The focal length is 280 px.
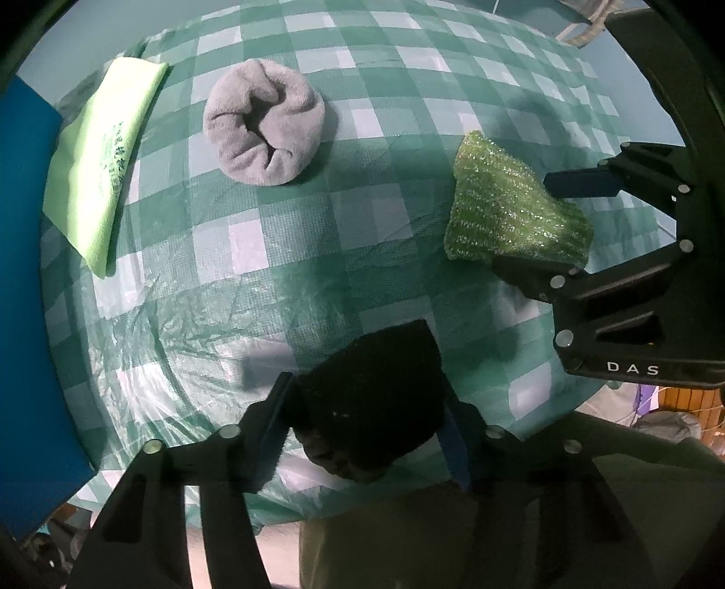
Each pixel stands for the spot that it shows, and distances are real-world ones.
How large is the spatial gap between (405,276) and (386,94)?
112mm

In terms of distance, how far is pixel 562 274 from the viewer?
91mm

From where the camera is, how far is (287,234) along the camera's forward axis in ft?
0.399

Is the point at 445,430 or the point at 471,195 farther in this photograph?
the point at 471,195

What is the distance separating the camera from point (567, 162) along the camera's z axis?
5.94 inches

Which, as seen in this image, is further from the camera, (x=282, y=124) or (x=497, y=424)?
(x=497, y=424)

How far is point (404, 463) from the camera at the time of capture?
130mm

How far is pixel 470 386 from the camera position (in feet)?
0.444

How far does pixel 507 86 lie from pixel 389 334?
0.698ft

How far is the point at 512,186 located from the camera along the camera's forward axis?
0.399ft

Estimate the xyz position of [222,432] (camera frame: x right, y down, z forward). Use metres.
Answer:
(-0.045, 0.041, 0.074)

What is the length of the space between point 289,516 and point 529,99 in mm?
335

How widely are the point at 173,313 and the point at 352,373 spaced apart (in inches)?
3.60

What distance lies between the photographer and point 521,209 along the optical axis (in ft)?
0.401

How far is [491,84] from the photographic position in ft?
0.463

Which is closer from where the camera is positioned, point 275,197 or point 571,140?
point 275,197

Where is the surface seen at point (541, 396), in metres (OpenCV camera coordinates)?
(0.115, 0.058, 0.144)

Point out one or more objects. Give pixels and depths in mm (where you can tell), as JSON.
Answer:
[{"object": "rolled grey sock", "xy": [265, 122], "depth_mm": 104}, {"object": "folded light green cloth", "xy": [99, 153]}, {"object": "blue board", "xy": [22, 271]}]
